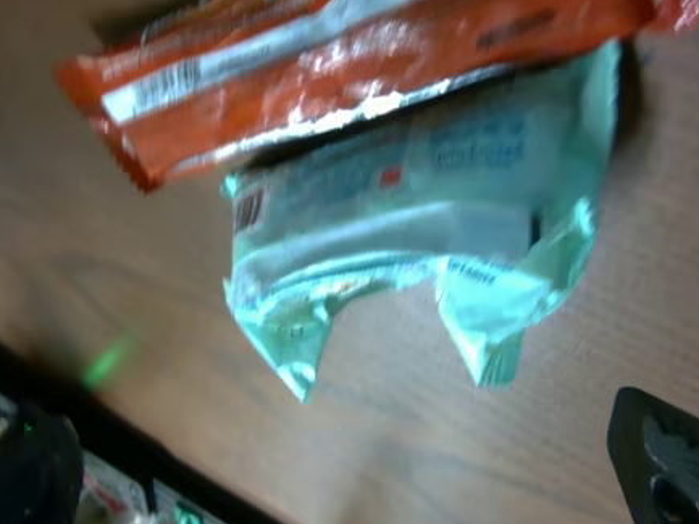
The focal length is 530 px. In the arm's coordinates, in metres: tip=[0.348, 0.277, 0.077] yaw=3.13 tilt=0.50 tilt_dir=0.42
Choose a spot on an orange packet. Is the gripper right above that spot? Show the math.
Orange packet: pixel (263, 71)
Spot straight below the gripper: (461, 216)
Offset right in the image ≈ -0.049 m
Offset up in the image ≈ 0.044 m
Image right, in the arm's axes = (cos(yaw), sin(yaw)) = (cos(3.13), sin(3.13)) = (-1.000, 0.012)
Image up, in the arm's axes = (-sin(yaw), cos(yaw)) = (-0.012, -1.000)
Move = offset right × image right + offset up × image up = -0.049 × (-1.000, 0.012) + 0.044 × (-0.012, -1.000) = (0.048, -0.045) m
Goal = tip + move = (0.348, 0.277) + (0.048, -0.045) = (0.396, 0.232) m
Length of the move = √(0.048² + (-0.045)²) = 0.066 m
Lined up (within 0.02 m)? 0.066 ≥ 0.02, so no
